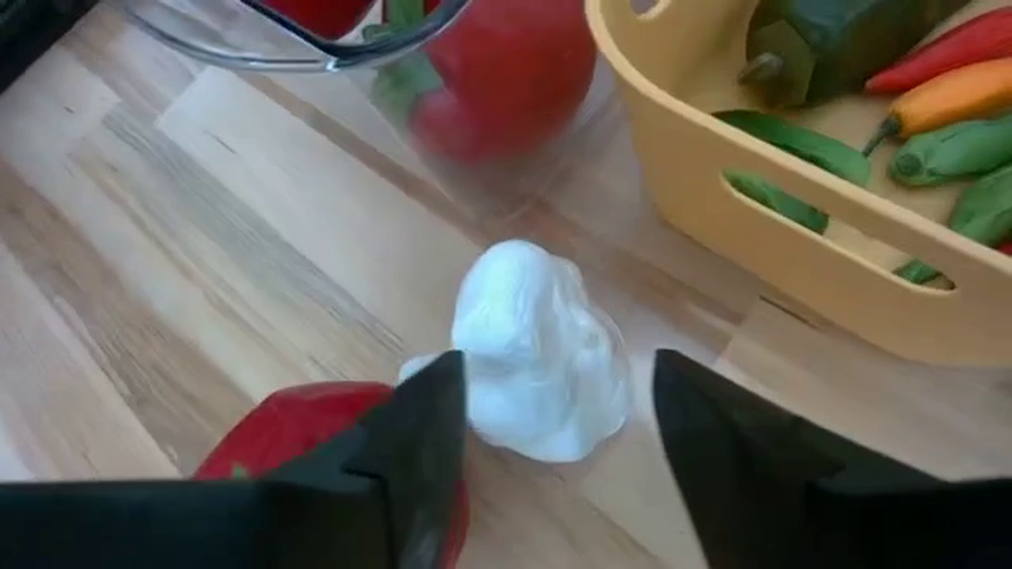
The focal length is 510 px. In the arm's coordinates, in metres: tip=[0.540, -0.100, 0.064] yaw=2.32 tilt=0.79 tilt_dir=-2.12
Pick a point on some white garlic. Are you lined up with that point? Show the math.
White garlic: pixel (532, 342)
Spot straight below the gripper: (579, 394)
Gap right in the image ≈ -0.007 m
Gap up in the image ≈ 0.010 m
Image right, in the arm's axes = (cos(yaw), sin(yaw)) = (cos(2.32), sin(2.32)) = (-0.681, 0.732)
Image up, in the arm's axes = (-sin(yaw), cos(yaw)) = (-0.732, -0.681)
Move = gap right × image right + gap up × image up = -0.007 × (-0.681, 0.732) + 0.010 × (-0.732, -0.681) = (-0.003, -0.012) m
Target = tip + move = (0.540, -0.100) + (-0.003, -0.012) = (0.537, -0.112) m
Length of the move = √((-0.003)² + (-0.012)²) = 0.012 m
Lined up (within 0.02 m)? 0.012 < 0.02, so yes
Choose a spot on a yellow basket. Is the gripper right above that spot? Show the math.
Yellow basket: pixel (745, 206)
Spot straight below the gripper: (579, 394)
Gap right in the image ≈ 0.043 m
Gap up in the image ≈ 0.037 m
Image right, in the arm's axes = (cos(yaw), sin(yaw)) = (cos(2.32), sin(2.32)) = (-0.681, 0.732)
Image up, in the arm's axes = (-sin(yaw), cos(yaw)) = (-0.732, -0.681)
Move = gap right × image right + gap up × image up = 0.043 × (-0.681, 0.732) + 0.037 × (-0.732, -0.681) = (-0.056, 0.006) m
Target = tip + move = (0.540, -0.100) + (-0.056, 0.006) = (0.484, -0.094) m
Length of the move = √((-0.056)² + 0.006²) = 0.056 m
Lined up (within 0.02 m)? 0.056 ≥ 0.02, so no
